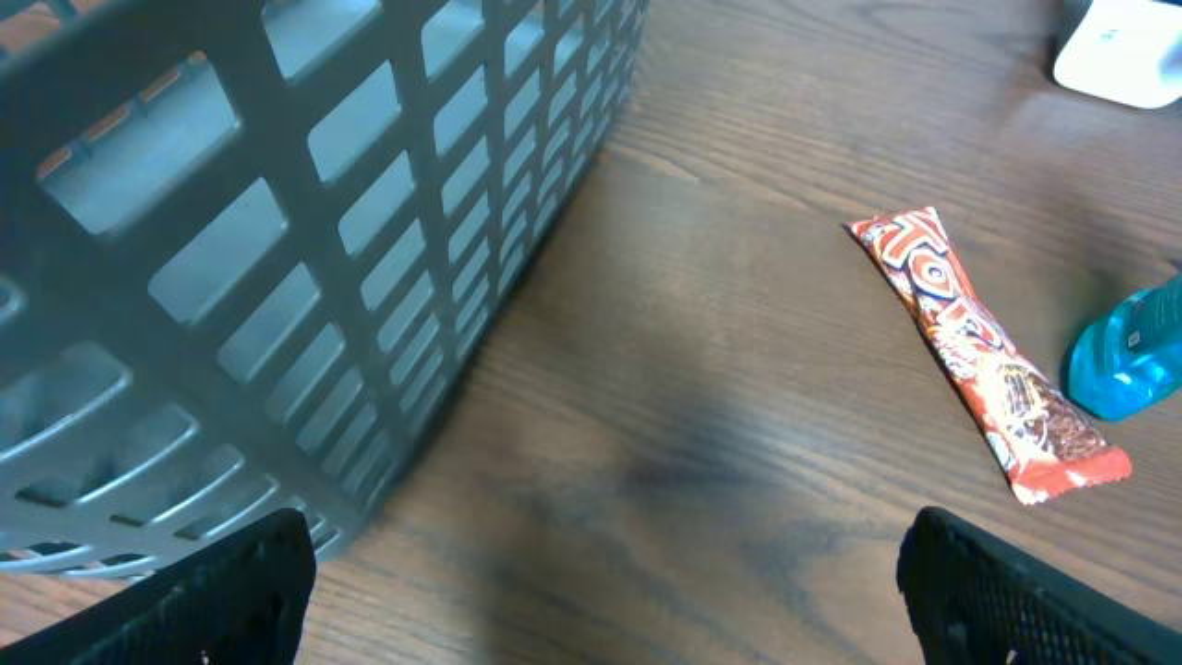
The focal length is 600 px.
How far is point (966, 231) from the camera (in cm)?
36.6
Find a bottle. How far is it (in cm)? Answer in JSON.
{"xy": [1127, 353], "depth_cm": 27.4}
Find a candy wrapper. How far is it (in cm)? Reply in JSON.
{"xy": [1057, 459], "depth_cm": 27.5}
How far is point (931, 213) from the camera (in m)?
0.342
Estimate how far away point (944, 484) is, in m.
0.279
